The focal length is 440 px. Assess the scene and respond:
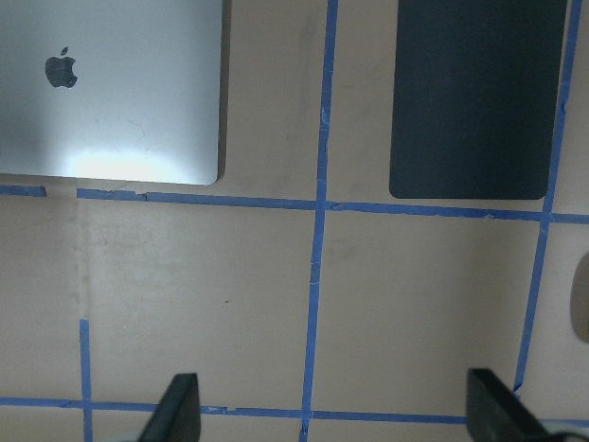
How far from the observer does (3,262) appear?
1.530ft

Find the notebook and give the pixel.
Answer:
[107, 86]

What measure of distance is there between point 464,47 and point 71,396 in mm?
558

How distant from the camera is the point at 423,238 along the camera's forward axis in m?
0.47

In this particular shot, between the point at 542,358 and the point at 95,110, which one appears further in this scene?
the point at 542,358

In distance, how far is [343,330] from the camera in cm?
48.3

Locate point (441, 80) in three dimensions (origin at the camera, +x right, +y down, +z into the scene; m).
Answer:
(0.145, -0.138, 0.434)

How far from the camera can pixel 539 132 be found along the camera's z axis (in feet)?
1.46

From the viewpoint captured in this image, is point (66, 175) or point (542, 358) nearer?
point (66, 175)

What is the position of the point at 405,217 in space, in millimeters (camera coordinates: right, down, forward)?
(117, -4, 461)

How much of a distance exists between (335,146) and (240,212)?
0.12 metres

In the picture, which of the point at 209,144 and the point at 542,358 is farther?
the point at 542,358

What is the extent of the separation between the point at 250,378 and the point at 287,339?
62mm

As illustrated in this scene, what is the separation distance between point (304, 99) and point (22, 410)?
0.47m

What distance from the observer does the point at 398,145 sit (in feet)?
1.47

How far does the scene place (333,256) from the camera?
468 mm

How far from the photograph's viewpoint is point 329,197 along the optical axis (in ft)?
1.50

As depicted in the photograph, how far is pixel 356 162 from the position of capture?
17.73 inches
